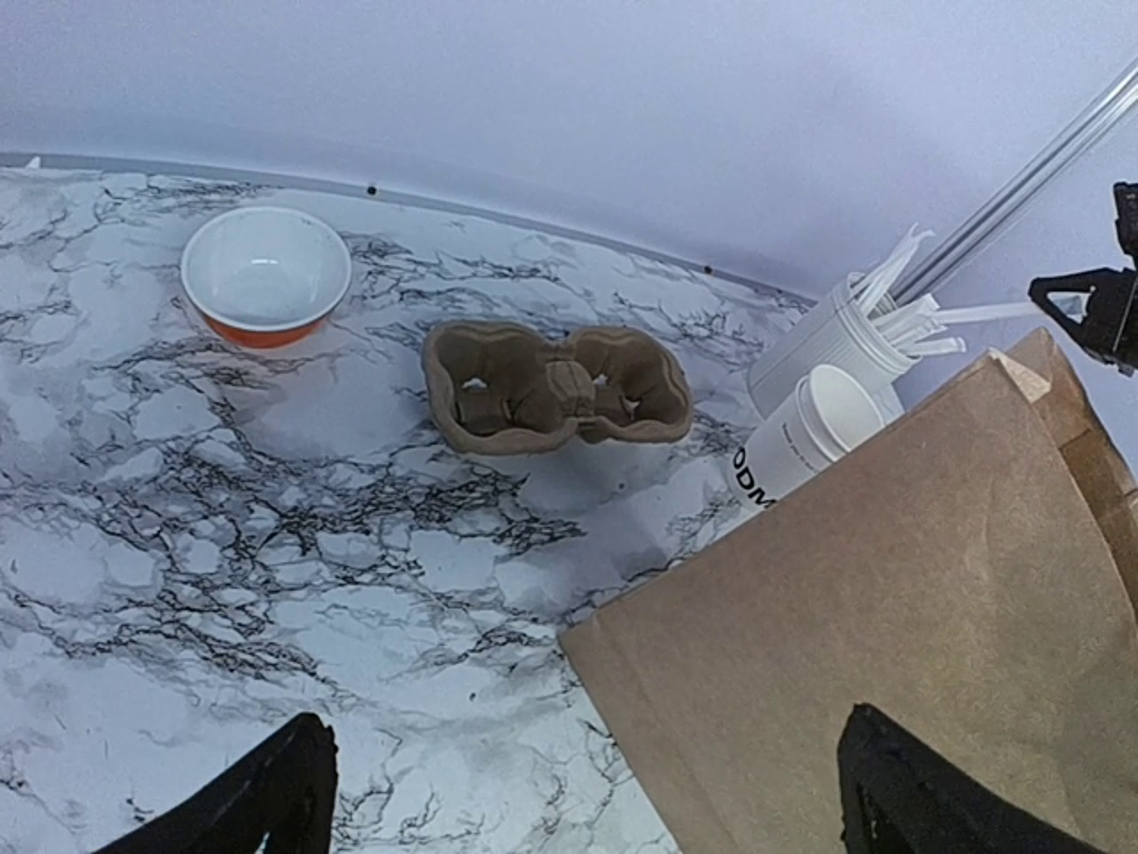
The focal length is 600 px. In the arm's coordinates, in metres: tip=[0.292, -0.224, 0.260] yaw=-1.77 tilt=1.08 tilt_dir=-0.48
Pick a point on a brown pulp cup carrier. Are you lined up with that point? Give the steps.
Brown pulp cup carrier: pixel (511, 390)
Going straight down, the gripper lands at: (375, 767)
Gap right in the picture ≈ 0.064 m
Gap up in the picture ≈ 0.268 m
Picture right, in the arm's axes = (cos(yaw), sin(yaw)) = (cos(-1.77), sin(-1.77)) = (-0.198, -0.980)
Picture up, in the arm's axes = (-sin(yaw), cos(yaw)) = (0.980, -0.198)
Move = gap right × picture right + gap up × picture up = 0.064 × (-0.198, -0.980) + 0.268 × (0.980, -0.198) = (0.250, -0.116) m
Goal = tip + move = (0.292, -0.224) + (0.250, -0.116) = (0.542, -0.340) m
Distance to move = √(0.250² + (-0.116)²) = 0.276 m
Lined up (within 0.02 m)? 0.276 ≥ 0.02, so no
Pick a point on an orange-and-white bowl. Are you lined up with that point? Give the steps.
Orange-and-white bowl: pixel (267, 271)
Going straight down, the gripper lands at: (375, 767)
Gap right in the picture ≈ -0.135 m
Gap up in the picture ≈ 0.306 m
Picture right, in the arm's axes = (cos(yaw), sin(yaw)) = (cos(-1.77), sin(-1.77)) = (-0.198, -0.980)
Picture up, in the arm's axes = (-sin(yaw), cos(yaw)) = (0.980, -0.198)
Move = gap right × picture right + gap up × picture up = -0.135 × (-0.198, -0.980) + 0.306 × (0.980, -0.198) = (0.327, 0.072) m
Goal = tip + move = (0.292, -0.224) + (0.327, 0.072) = (0.619, -0.152) m
Distance to move = √(0.327² + 0.072²) = 0.335 m
Lined up (within 0.02 m)? 0.335 ≥ 0.02, so no
